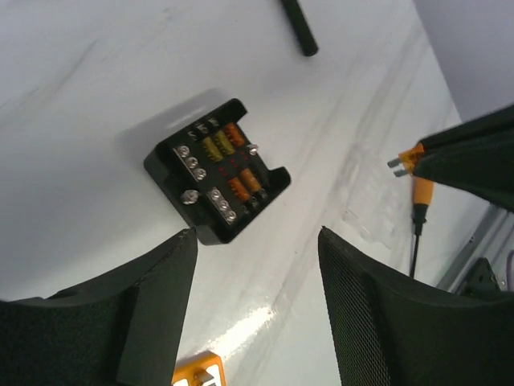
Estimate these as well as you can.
**If you want to line up with the black fuse box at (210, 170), is it a left or a right move? Reply in plain English.**
Looks like left.

**How far does the arm still need to advance before the fingertips are even with the black fuse box? (in inches) Reply in plain English.**
The black fuse box: 3.3 inches.

